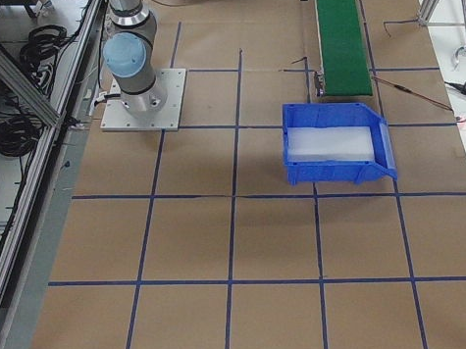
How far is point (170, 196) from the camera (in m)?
1.066
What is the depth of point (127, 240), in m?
1.002
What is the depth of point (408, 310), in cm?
90.8
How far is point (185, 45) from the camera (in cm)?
135.7
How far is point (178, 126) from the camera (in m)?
1.182
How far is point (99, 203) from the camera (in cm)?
105.5
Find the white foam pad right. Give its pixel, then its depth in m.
(336, 142), 1.113 m
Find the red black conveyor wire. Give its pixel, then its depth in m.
(402, 88), 1.254 m
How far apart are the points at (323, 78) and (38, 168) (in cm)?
155.4
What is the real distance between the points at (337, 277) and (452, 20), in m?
1.199
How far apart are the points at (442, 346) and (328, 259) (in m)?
0.329
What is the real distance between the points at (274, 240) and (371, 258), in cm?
26.5
